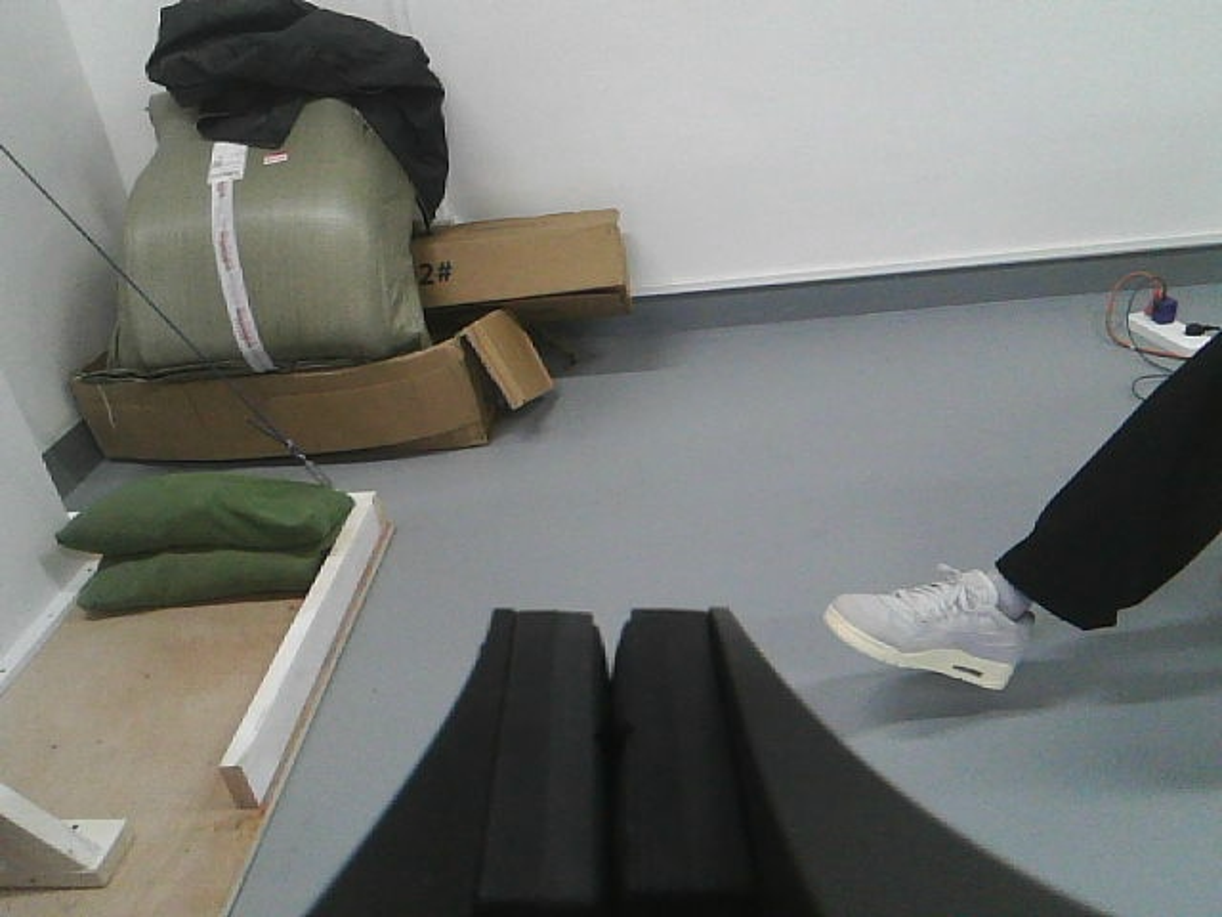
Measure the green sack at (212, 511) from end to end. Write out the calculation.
Physical span ≈ 45.4 cm
Endpoints: (76, 516), (349, 507)
Span in pixels = √((349 - 76)² + (516 - 507)²) = 273 px
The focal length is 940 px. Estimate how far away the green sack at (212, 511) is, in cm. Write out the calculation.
Distance from the camera = focal length × physical span / span in pixels = 940 × 45.4 / 273 = 156.3 cm
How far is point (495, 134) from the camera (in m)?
2.302
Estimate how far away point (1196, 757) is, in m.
1.169
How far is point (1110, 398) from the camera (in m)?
1.950
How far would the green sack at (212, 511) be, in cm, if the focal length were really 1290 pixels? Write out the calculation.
Distance from the camera = focal length × physical span / span in pixels = 1290 × 45.4 / 273 = 214.5 cm
